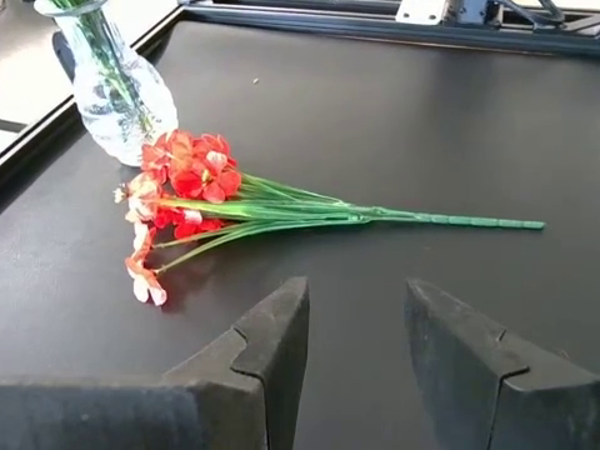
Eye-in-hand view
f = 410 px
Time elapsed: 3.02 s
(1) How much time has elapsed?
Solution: 3.02 s
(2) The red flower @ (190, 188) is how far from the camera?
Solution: 11.2 inches.
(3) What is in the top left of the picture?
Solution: A clear vase with green stems
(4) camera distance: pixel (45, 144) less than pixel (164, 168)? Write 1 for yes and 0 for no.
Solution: 0
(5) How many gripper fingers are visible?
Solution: There are two gripper fingers visible.
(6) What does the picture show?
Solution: A bunch of red artificial-looking flowers with green stems lies on a dark surface near a clear vase, with two dark gripper fingers in the foreground.
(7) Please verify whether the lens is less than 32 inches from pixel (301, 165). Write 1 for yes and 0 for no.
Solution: 1
